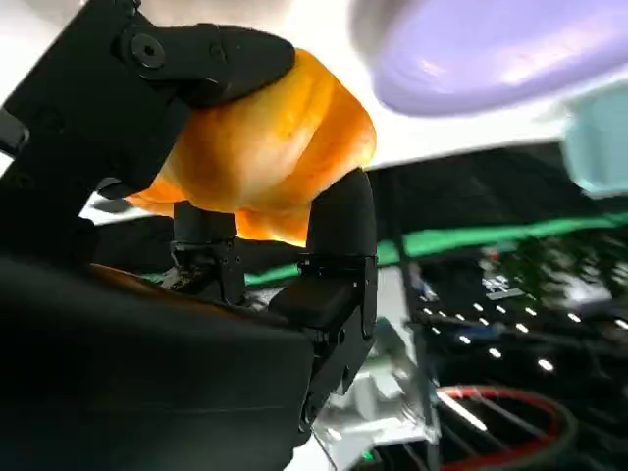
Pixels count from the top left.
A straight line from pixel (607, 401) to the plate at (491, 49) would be 445cm long.
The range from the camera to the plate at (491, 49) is 23cm.
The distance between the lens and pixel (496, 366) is 409cm.
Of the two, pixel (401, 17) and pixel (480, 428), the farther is pixel (480, 428).
